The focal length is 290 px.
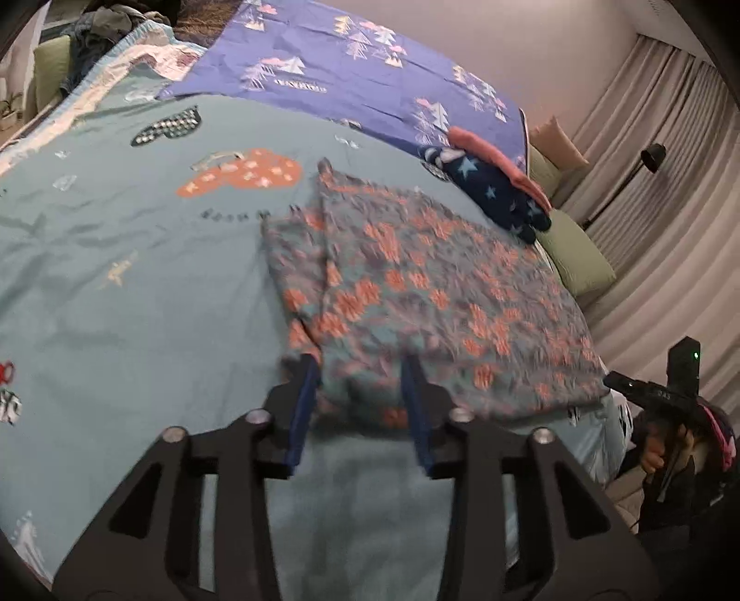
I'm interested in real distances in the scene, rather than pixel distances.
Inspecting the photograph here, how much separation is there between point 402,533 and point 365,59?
127.3 cm

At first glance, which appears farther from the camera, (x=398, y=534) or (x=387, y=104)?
(x=387, y=104)

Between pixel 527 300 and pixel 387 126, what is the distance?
698mm

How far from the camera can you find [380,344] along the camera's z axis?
16.9 centimetres

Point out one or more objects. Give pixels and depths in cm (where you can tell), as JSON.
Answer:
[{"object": "teal bedspread", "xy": [139, 287], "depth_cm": 17.5}, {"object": "curtains", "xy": [671, 153]}, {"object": "purple sheet", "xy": [352, 60], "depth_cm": 82.6}, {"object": "green pillow", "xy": [578, 259], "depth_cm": 102.4}, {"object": "floral cloth", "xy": [430, 296], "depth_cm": 22.7}]

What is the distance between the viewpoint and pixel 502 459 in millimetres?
60

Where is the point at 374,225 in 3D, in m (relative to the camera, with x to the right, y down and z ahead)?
(0.015, -0.061, 0.257)

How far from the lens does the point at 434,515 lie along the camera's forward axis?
0.12m

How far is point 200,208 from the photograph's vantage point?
0.24m

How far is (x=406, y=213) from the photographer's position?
1.029ft

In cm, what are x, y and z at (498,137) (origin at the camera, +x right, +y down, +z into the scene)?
(66.0, -72.1, 107.3)

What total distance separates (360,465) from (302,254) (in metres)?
0.14

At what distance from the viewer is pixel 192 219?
23.2 centimetres

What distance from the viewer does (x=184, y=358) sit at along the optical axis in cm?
14.4

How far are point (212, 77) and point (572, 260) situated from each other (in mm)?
1589

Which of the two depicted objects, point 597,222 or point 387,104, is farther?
point 597,222

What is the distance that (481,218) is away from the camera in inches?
18.85

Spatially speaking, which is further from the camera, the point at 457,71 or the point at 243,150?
the point at 457,71
